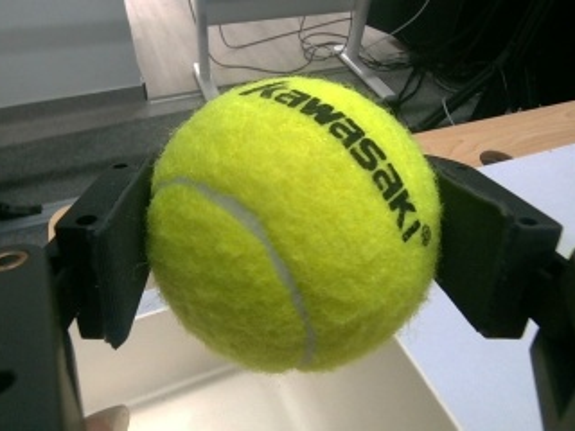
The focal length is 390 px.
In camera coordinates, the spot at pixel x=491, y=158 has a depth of 0.54 m.
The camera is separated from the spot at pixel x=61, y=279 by 0.07 m.
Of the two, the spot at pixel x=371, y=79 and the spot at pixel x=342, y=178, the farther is the spot at pixel x=371, y=79.
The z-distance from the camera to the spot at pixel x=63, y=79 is 1.46 m.
